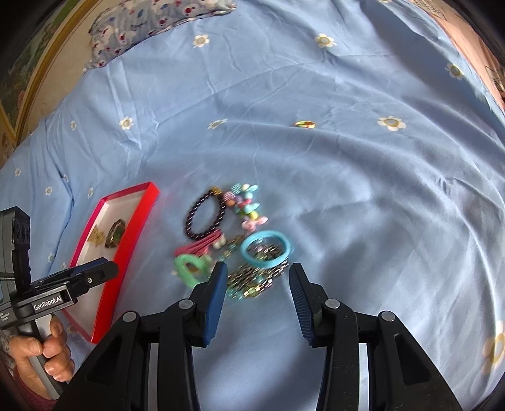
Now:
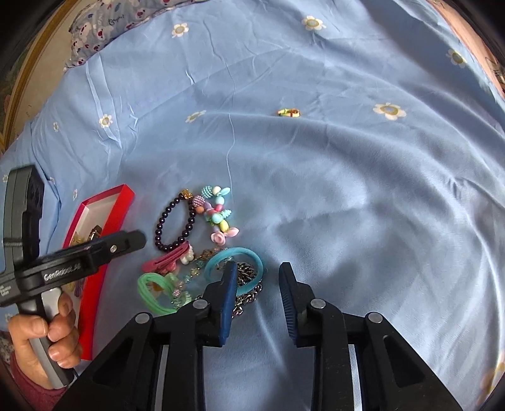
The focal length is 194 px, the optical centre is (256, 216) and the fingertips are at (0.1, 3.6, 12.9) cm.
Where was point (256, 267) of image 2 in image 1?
[284, 246]
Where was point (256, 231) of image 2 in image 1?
[281, 219]
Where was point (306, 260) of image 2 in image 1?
[324, 240]
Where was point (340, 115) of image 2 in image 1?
[349, 127]
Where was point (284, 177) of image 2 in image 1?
[304, 177]
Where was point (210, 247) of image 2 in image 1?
[241, 233]
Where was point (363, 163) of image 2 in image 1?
[368, 167]
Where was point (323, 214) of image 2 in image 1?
[336, 206]
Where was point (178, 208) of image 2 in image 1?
[208, 202]
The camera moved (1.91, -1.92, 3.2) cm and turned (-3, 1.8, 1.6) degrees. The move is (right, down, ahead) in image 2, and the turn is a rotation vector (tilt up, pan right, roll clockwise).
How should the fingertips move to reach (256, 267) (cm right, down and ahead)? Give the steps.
Match in image 1: (284, 246)
Lens distortion: small
With the camera's turn undone = (284, 246) rotated by (3, -1.8, -1.6) degrees = (278, 235)
Parallax in y = 235 − 267 = -32 px
Pixels from centre = 235 − 216 = 19 px
Depth = (focal length × move down − pixels from centre × move ahead) ÷ parallax = (194 × (-1.92) − 19 × 3.2) ÷ (-32) = (-372.48 − 60.8) ÷ (-32) = -433.28 ÷ (-32) = 13.5 cm
Right of the camera = (x − centre x) × depth ÷ focal length = (256 − 256) × 13.5 ÷ 194 = 0.0 cm
Down from the camera = (y − centre y) × depth ÷ focal length = (267 − 216) × 13.5 ÷ 194 = 3.5 cm
Offset = (right, down, depth) − fingertips = (0.0, 3.5, 13.5) − (0.1, 3.6, 12.9) = (-0.1, -0.1, 0.6) cm
Is that point where the fingertips would close? maybe
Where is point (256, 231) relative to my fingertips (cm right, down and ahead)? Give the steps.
Match in image 1: (281, 219)
Lens distortion: small
With the camera's turn undone = (281, 219) rotated by (3, -1.8, -1.6) degrees = (275, 208)
Parallax in y = 208 − 231 = -23 px
Pixels from centre = 208 − 216 = -8 px
Depth = (focal length × move down − pixels from centre × move ahead) ÷ parallax = (194 × (-1.92) − (-8) × 3.2) ÷ (-23) = (-372.48 − (-25.6)) ÷ (-23) = -346.88 ÷ (-23) = 15.1 cm
Right of the camera = (x − centre x) × depth ÷ focal length = (256 − 256) × 15.1 ÷ 194 = 0.0 cm
Down from the camera = (y − centre y) × depth ÷ focal length = (231 − 216) × 15.1 ÷ 194 = 1.2 cm
Offset = (right, down, depth) − fingertips = (0.0, 1.2, 15.1) − (0.1, 3.6, 12.9) = (-0.1, -2.4, 2.2) cm
Is that point where the fingertips would close? no
